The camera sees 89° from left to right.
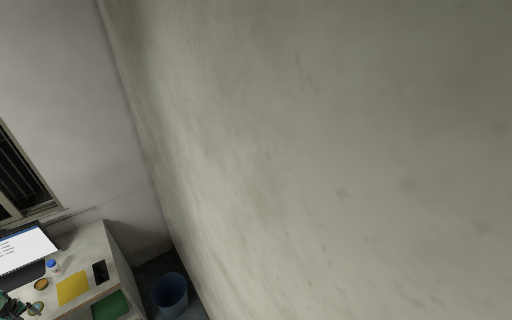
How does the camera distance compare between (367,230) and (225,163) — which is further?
(225,163)

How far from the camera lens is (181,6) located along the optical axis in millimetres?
427

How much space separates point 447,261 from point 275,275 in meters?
0.35

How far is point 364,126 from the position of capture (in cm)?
21.1

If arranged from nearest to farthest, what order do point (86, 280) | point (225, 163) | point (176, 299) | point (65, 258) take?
point (225, 163) → point (86, 280) → point (65, 258) → point (176, 299)

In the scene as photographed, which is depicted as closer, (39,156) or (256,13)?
(256,13)

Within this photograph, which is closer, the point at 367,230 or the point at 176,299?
the point at 367,230

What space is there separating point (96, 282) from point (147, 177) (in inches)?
27.73

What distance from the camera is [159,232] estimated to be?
2275 millimetres

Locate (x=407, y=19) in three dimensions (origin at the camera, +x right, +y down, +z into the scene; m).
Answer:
(0.092, -0.085, 0.158)

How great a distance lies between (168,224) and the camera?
2.15 m

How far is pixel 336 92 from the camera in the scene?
223mm

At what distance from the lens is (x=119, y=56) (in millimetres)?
1184

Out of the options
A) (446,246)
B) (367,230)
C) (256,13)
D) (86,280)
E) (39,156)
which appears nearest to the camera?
(446,246)

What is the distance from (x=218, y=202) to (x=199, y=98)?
0.27 metres

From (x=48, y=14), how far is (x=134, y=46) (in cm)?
61.6

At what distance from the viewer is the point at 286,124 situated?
0.979 ft

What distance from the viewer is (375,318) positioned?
0.938ft

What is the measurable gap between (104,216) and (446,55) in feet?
6.98

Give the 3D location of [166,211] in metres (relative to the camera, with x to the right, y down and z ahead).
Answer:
(-0.653, 0.375, 1.897)

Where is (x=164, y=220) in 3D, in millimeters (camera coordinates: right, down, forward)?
(-783, 518, 2226)

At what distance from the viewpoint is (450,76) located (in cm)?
15.0

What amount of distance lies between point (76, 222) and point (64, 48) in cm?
113.1
